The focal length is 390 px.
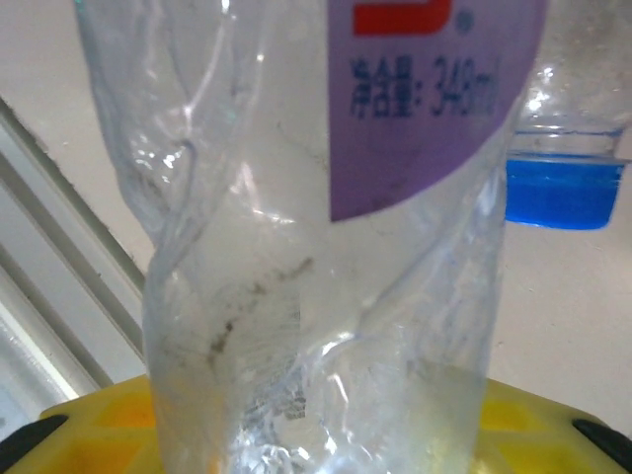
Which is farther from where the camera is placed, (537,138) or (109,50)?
(109,50)

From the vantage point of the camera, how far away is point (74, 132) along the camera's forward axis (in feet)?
0.504

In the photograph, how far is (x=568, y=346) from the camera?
141mm

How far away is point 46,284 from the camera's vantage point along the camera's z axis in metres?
0.170

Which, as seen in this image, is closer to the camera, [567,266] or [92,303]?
[567,266]

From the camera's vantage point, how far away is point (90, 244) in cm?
16.3

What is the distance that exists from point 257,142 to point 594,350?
141 mm

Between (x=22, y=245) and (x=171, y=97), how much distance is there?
98mm

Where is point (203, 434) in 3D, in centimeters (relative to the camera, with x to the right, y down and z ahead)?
(-1.9, 3.5, 6.7)

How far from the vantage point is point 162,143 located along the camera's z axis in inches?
5.57

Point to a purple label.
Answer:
(400, 143)

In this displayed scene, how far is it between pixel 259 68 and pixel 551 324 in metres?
0.137

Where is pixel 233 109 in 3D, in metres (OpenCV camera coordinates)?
(-0.027, -0.043, 0.131)

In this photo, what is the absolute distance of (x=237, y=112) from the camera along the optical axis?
5.15 inches

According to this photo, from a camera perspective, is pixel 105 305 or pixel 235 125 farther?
pixel 105 305

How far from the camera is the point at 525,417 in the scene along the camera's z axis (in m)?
0.065

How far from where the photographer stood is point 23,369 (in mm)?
180

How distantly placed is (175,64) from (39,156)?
74mm
